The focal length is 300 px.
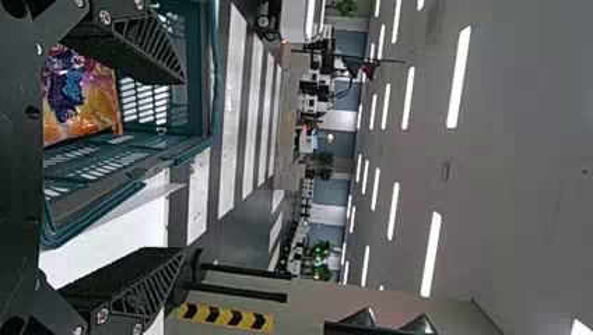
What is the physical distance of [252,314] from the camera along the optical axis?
2.424 meters

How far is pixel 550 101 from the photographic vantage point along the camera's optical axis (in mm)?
2258

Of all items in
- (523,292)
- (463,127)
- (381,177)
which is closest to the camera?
(523,292)

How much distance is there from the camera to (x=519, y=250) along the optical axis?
2.398 meters

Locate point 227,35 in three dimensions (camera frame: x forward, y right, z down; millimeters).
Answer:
(2938, -675, -1273)

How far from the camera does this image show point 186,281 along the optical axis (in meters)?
2.462

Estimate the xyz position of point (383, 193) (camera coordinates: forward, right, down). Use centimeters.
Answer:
(761.6, 218.8, 68.8)

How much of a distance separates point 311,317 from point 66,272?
2450mm

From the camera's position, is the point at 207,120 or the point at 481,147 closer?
the point at 207,120

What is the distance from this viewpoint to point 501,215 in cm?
269.1

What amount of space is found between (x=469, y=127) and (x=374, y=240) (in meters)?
5.176

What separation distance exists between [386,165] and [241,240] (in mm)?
4599

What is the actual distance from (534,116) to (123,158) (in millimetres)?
2979

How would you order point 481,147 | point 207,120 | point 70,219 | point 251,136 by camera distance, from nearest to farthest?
1. point 70,219
2. point 207,120
3. point 481,147
4. point 251,136

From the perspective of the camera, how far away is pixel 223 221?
3.438m

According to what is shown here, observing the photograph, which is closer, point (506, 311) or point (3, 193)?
point (3, 193)

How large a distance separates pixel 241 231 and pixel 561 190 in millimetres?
3512

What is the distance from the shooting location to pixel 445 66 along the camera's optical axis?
4.420 meters

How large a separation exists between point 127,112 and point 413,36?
22.682 ft

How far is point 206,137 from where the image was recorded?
434 mm

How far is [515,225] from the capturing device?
2482mm

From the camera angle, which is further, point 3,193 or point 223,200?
point 223,200

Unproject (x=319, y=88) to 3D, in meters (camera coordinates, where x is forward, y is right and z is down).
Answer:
(9.426, 0.710, -2.412)
